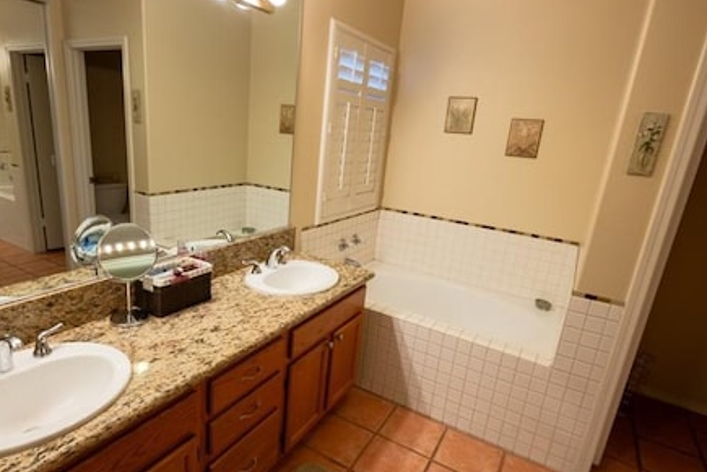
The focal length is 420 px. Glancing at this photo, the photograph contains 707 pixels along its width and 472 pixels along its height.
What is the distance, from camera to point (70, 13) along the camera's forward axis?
1.29 metres

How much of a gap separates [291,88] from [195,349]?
4.55ft

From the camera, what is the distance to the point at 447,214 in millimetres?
2994

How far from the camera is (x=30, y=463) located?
0.77 meters

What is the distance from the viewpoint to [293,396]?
1728 mm

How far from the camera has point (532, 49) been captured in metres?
2.58

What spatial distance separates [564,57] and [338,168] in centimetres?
143

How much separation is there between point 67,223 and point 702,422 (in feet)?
11.4

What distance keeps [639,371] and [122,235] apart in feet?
9.64

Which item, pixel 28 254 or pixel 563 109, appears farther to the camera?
pixel 563 109

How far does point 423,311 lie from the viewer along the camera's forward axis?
2.86 meters

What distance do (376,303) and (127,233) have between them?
1.49 m

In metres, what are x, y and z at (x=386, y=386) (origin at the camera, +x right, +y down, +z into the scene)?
(0.18, 0.89, 2.48)

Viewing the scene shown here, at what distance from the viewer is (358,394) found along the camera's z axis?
251 cm

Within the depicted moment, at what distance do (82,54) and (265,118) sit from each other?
0.87 meters

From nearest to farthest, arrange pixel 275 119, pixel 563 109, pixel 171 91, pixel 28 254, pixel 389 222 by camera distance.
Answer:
pixel 28 254, pixel 171 91, pixel 275 119, pixel 563 109, pixel 389 222

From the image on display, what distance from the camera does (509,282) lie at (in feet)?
9.45

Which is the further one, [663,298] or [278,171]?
[663,298]

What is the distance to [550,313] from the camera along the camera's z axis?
2724 millimetres

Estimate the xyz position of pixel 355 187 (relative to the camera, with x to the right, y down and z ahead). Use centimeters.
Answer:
(0, -31, 277)

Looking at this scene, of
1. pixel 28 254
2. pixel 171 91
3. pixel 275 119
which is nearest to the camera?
pixel 28 254

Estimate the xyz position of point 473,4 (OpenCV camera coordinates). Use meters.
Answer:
(0.72, -1.42, 2.67)

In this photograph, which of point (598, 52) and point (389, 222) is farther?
point (389, 222)
